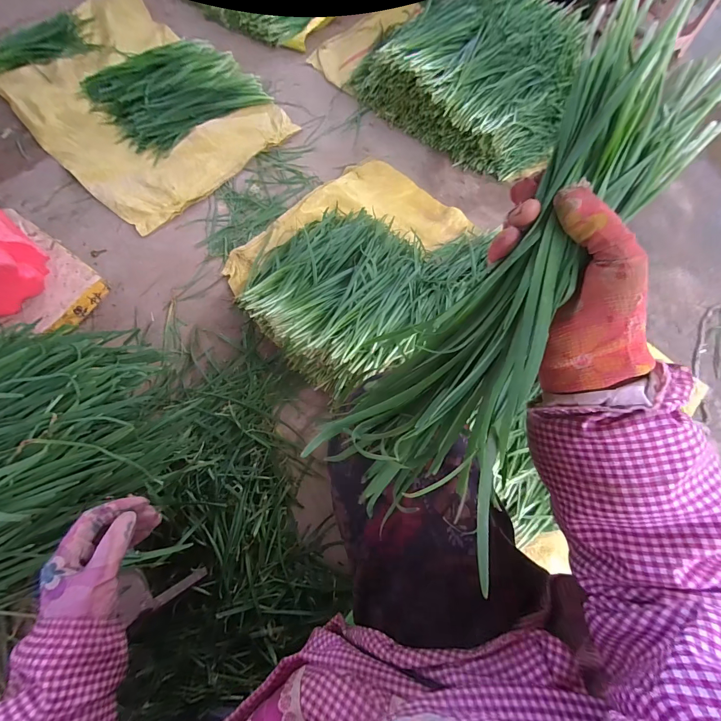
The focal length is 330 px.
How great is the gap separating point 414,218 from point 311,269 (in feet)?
1.187

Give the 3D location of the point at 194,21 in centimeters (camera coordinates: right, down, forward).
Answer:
(-56.5, -115.5, 113.1)

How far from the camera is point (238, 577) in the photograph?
21.18 inches

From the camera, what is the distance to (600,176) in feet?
0.708

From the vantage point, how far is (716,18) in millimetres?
1245

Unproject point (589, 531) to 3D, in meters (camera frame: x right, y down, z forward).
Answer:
(0.173, 0.129, 0.251)

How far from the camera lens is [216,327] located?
74.5 cm

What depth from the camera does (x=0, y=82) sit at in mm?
939

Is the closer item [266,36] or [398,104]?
[398,104]

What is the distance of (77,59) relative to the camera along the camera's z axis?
103.3 centimetres

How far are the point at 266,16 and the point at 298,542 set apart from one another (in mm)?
1491

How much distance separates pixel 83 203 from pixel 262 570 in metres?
0.989

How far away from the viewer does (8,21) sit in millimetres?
1060

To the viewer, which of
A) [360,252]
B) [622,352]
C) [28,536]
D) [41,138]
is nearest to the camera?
[622,352]

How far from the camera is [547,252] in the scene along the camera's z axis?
0.220 meters

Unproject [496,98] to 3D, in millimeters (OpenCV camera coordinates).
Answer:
(351, -679, 859)

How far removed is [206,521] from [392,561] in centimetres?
40.3

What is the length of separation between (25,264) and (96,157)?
429 millimetres

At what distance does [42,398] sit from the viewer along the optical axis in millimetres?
409

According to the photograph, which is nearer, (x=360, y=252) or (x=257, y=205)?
(x=360, y=252)

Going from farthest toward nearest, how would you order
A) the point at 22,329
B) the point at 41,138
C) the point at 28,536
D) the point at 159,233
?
the point at 41,138, the point at 159,233, the point at 22,329, the point at 28,536

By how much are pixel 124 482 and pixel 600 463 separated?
0.516 m

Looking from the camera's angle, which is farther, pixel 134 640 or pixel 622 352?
pixel 134 640
